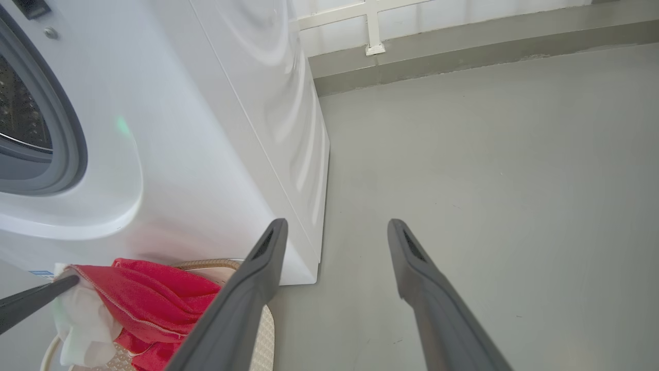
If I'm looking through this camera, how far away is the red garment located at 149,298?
I'd estimate 32.4 centimetres.
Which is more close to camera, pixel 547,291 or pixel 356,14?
Pixel 547,291, by the look of it.
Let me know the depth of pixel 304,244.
Around 43.1 centimetres.
